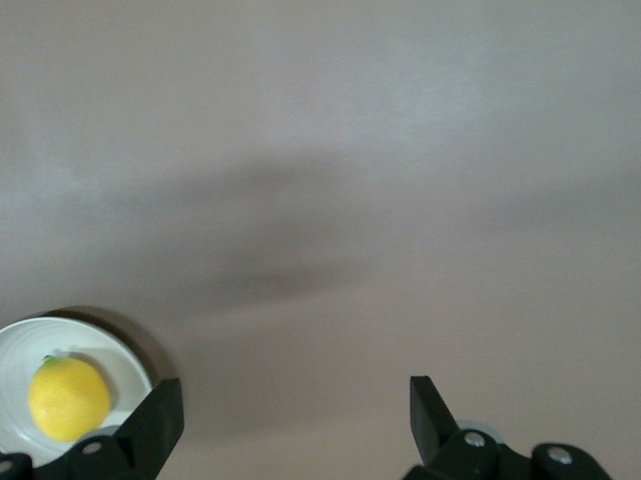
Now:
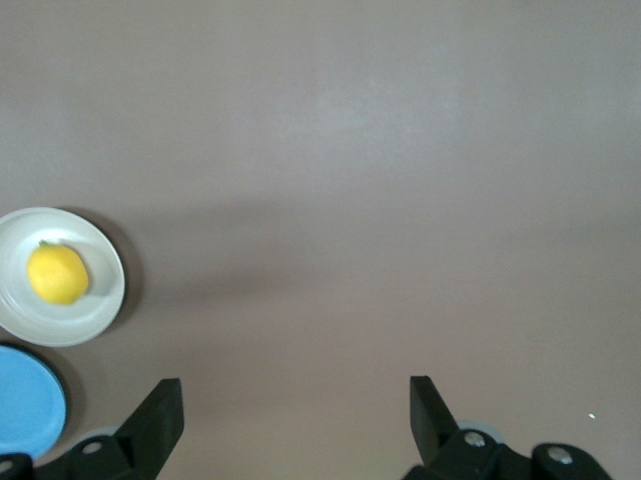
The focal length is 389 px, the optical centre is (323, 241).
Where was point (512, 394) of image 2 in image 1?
out of view
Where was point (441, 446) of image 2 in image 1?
on the gripper
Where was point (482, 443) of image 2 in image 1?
on the gripper
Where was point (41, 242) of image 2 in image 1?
[47, 357]
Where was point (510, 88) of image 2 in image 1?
out of view
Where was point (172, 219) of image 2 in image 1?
[207, 309]
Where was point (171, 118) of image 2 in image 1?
[190, 176]
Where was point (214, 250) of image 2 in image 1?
[267, 344]
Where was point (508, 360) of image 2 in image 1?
out of view
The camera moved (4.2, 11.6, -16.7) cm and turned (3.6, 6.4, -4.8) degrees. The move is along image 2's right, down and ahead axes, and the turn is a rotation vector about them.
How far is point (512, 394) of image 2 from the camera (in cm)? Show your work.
In image 1: out of view, so can't triangulate
Depth ≈ 64.8 cm
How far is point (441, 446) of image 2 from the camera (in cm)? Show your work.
In image 1: it moves with the camera, so can't triangulate
Depth ≈ 11.3 cm
